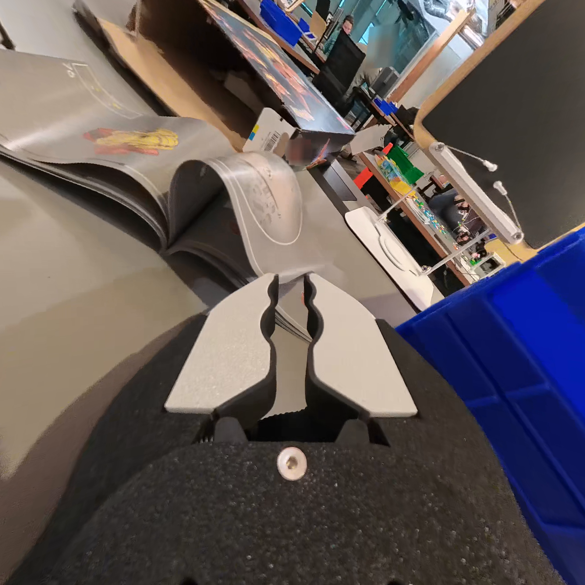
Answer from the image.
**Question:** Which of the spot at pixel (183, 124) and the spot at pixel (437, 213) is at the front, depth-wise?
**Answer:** The spot at pixel (183, 124)

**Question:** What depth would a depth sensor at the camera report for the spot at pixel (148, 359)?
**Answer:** 5.6 inches

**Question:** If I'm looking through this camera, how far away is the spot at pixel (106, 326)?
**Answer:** 5.4 inches

